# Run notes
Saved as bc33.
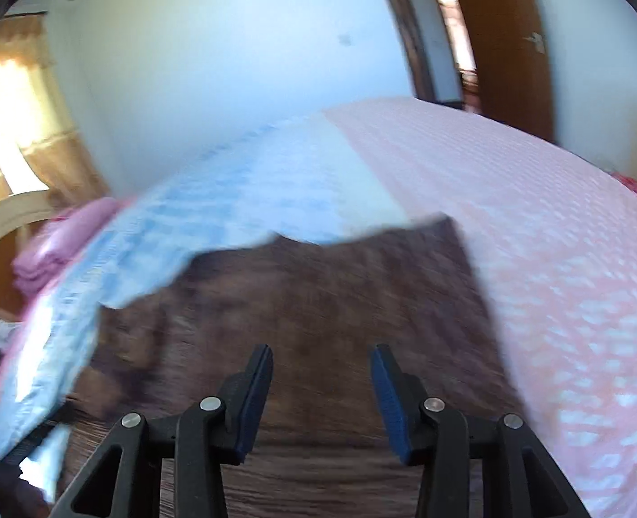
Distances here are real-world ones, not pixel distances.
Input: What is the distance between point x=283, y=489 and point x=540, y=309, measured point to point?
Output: About 19 cm.
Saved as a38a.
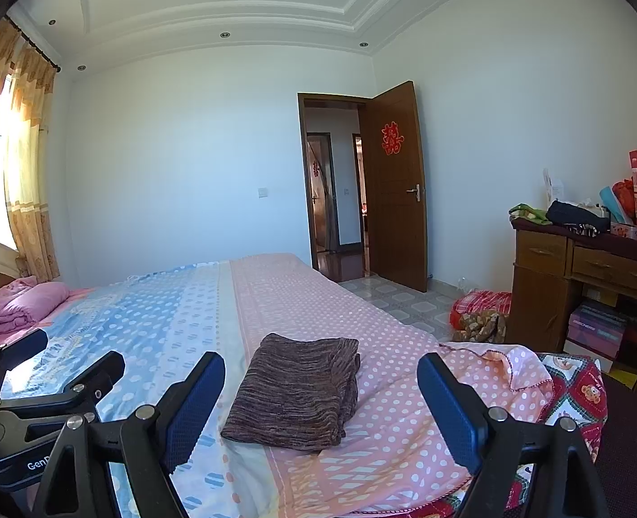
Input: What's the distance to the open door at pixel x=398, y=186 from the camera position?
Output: About 264 cm.
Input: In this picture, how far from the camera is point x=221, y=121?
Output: About 236 cm.
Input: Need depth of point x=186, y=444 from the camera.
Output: About 7 cm.
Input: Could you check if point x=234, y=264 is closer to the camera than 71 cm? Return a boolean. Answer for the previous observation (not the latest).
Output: True
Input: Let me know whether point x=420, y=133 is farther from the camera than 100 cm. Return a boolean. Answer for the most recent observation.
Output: True
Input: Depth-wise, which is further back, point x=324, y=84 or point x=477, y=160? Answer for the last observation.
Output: Point x=324, y=84.
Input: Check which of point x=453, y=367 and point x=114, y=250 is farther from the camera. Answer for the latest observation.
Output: Point x=114, y=250.
